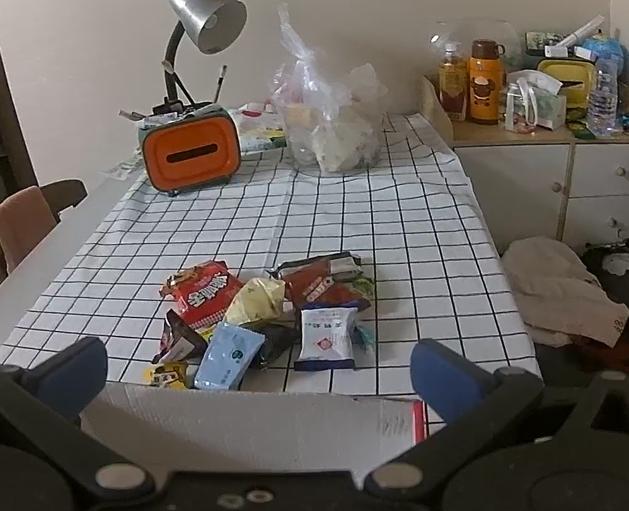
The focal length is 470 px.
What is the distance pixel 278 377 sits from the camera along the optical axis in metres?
0.485

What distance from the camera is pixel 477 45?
94.5 cm

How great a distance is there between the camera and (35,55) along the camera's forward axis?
45.77 inches

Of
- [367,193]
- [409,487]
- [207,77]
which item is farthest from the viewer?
[207,77]

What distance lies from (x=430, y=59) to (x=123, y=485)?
1262 millimetres

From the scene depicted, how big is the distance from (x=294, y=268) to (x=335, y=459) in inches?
12.14

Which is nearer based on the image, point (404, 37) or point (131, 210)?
point (131, 210)

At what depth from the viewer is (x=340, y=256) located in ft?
2.069

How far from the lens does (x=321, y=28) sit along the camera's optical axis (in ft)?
3.664

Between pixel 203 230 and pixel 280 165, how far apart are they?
0.271 meters

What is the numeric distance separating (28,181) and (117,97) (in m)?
2.057

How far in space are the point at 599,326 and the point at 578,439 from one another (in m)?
0.946

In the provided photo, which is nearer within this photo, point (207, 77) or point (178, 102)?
point (178, 102)

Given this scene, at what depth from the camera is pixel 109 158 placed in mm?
1338

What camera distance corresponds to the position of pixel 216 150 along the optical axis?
2.896ft

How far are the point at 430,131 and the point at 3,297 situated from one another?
95.7 cm

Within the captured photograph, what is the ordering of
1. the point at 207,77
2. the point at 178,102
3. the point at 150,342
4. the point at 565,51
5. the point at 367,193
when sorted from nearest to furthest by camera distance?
the point at 150,342, the point at 367,193, the point at 178,102, the point at 565,51, the point at 207,77

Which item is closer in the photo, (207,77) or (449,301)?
(449,301)

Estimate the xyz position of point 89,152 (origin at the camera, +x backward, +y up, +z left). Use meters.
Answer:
(-1.328, 0.323, 0.704)

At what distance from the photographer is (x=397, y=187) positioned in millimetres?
837

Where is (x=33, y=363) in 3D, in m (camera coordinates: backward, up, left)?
(-0.513, -0.144, 0.356)

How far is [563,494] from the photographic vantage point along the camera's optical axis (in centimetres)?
5.2

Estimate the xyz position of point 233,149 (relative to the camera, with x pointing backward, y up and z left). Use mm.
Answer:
(-894, 209, 157)
